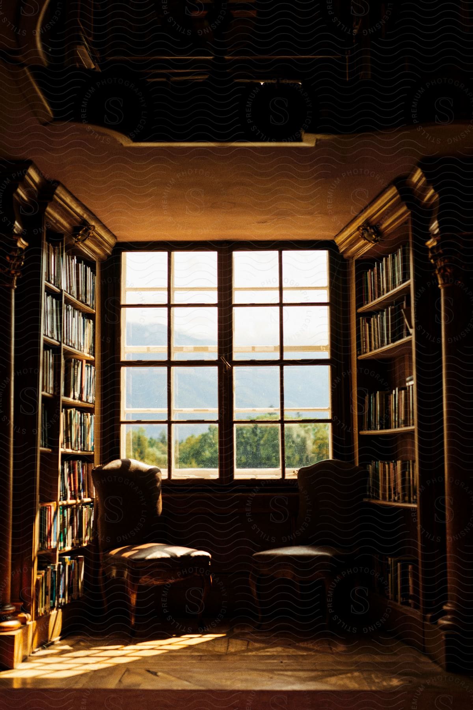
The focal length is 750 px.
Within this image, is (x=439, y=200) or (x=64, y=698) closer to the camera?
(x=64, y=698)

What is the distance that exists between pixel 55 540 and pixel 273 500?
1.57m

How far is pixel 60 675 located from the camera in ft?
12.0

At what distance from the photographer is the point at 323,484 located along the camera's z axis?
4.99 m

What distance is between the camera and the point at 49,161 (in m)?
3.98

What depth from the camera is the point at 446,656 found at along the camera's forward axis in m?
3.72

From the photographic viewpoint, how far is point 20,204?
13.4 feet

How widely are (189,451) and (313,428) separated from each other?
2.96 ft

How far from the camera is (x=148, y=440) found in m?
5.42

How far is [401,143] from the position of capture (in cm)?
379

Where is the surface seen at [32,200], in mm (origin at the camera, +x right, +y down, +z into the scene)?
(-1141, -860, 4211)

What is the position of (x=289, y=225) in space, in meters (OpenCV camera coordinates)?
(0.37, -0.89, 5.16)

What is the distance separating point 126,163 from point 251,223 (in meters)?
1.28

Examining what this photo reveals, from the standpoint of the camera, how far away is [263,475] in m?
5.36

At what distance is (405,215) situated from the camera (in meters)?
4.39

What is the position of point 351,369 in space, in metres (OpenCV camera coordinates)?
(0.82, 0.10, 5.38)

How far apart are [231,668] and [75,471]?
163 cm

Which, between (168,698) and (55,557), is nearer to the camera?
(168,698)

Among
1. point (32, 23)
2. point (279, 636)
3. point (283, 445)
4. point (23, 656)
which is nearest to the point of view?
point (32, 23)

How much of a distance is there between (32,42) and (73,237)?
1.73 meters

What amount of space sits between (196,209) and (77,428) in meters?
1.60

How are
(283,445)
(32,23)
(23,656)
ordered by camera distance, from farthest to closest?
(283,445) > (23,656) > (32,23)

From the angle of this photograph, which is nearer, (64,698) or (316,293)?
(64,698)
